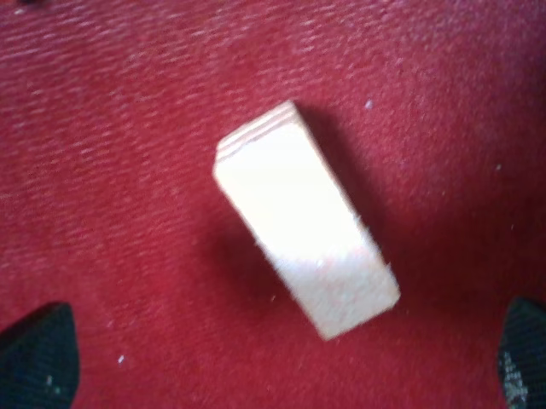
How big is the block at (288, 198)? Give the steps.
Physical size ~ 7.0 cm
Edge pixels: (245, 125), (361, 323)
Apparent size = sqrt((361 - 245)**2 + (323 - 125)**2) = 229 px
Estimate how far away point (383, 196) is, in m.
0.178
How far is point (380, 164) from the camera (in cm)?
17.4
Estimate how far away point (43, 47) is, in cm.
15.7
